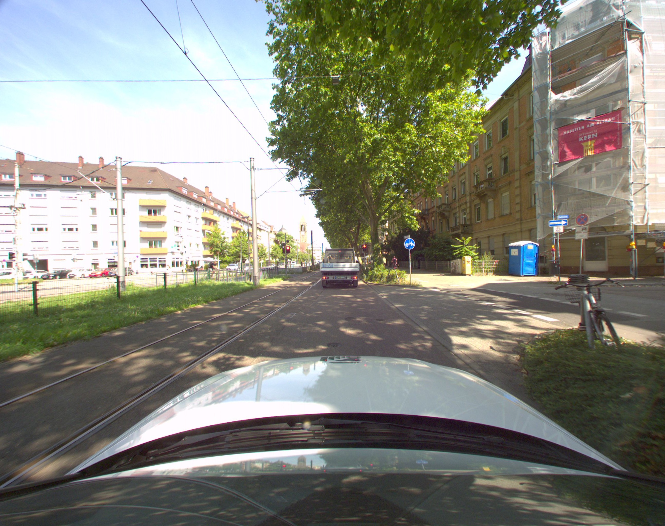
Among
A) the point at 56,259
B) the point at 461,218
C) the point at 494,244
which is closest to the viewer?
the point at 494,244

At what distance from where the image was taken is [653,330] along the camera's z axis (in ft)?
15.4

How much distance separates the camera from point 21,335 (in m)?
5.09

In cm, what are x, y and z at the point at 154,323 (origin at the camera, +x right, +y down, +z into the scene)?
(-470, 158, 641)

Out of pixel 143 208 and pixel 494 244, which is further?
pixel 143 208

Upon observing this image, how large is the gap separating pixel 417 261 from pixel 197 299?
87.9ft

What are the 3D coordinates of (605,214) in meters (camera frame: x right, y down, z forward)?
(16.74, -2.91, 15.53)

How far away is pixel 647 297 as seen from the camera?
8.11 meters

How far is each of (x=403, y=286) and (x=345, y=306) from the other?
577 cm

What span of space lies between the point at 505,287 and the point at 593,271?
393 inches

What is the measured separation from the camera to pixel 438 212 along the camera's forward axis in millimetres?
35153

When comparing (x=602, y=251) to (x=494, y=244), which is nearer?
(x=602, y=251)

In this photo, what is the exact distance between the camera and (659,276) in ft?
46.2

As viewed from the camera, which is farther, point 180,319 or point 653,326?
point 180,319

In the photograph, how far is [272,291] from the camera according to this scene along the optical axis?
13.1 meters

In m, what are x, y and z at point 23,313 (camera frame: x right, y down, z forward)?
(-8.74, 1.44, 6.93)

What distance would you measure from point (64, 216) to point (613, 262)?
229 ft

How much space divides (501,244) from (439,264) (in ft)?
19.2

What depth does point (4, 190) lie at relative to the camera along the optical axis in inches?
1612

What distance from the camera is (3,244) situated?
41019mm

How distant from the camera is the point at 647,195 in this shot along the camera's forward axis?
13.3 metres

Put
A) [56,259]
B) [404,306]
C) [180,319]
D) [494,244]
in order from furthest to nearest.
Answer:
[56,259] > [494,244] > [404,306] > [180,319]

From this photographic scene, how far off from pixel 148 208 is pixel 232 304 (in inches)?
1908
